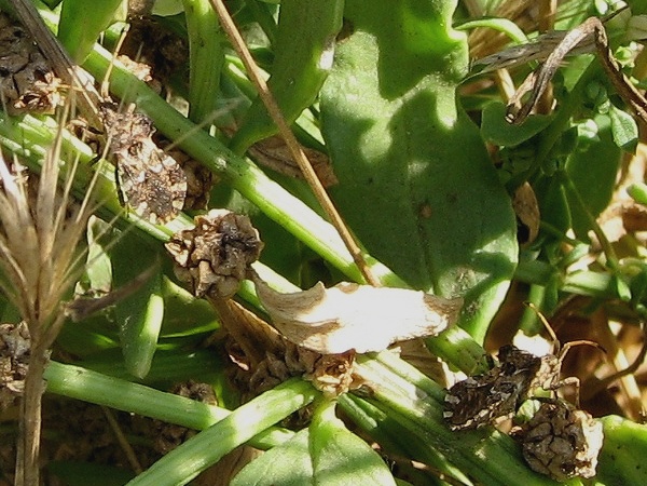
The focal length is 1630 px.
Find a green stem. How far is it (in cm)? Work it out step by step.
Position in the image: (143, 401)
Opposite edges: (44, 373), (286, 440)
Span in the image = √((286 - 44)² + (440 - 373)²) = 251 px
True span ≈ 1.5 cm
Depth = focal length × true span / span in the image = 1630 × 1.5 / 251 = 9.7 cm
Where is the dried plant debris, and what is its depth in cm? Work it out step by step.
Position in the image: (356, 316)
Opposite edges: (267, 312), (457, 316)
Span in the image = √((457 - 267)² + (316 - 312)²) = 190 px
True span ≈ 1.2 cm
Depth = focal length × true span / span in the image = 1630 × 1.2 / 190 = 10.3 cm
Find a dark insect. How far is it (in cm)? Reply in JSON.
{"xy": [143, 166], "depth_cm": 9.9}
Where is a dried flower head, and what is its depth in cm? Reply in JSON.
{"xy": [215, 253], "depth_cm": 10.1}
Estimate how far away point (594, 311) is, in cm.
12.5
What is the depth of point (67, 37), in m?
0.101
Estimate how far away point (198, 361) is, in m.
0.113
